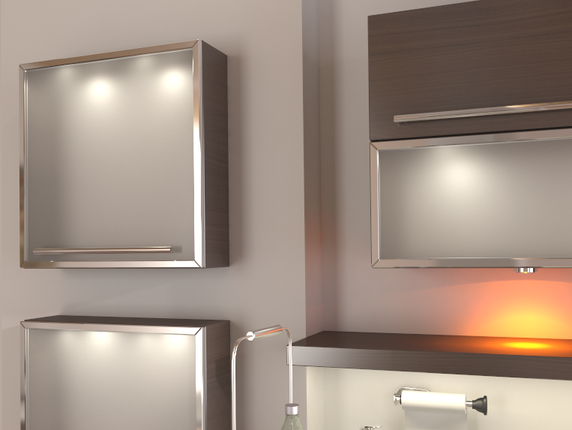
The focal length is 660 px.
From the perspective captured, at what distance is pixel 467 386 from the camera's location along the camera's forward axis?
1.77 meters

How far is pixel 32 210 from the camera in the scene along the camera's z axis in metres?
1.93

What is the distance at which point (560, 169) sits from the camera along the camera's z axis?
1428 mm

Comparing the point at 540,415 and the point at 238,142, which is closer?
the point at 540,415

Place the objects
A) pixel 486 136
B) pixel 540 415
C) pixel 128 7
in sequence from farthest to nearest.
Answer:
1. pixel 128 7
2. pixel 540 415
3. pixel 486 136

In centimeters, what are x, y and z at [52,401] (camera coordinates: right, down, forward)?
(-67, 53, 188)

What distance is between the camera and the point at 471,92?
150 cm

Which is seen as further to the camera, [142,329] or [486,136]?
[142,329]

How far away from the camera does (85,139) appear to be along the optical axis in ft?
6.14

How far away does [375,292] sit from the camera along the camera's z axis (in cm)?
187

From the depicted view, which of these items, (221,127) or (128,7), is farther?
(128,7)

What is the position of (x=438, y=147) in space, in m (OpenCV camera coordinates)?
(0.35, -0.15, 1.52)

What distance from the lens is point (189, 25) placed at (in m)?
1.95

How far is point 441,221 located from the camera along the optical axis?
1.51 m

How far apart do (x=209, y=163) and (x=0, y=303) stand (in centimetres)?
109

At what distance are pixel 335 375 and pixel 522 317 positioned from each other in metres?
0.54

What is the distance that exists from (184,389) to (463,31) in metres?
1.12

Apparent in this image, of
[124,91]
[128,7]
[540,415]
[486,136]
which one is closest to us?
[486,136]

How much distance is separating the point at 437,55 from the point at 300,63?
0.43 metres

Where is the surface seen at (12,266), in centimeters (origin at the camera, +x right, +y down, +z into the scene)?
(-89, 17, 215)

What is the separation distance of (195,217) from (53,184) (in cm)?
47

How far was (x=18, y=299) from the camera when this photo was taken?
214 centimetres

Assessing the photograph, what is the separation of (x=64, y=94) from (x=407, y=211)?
1.04m
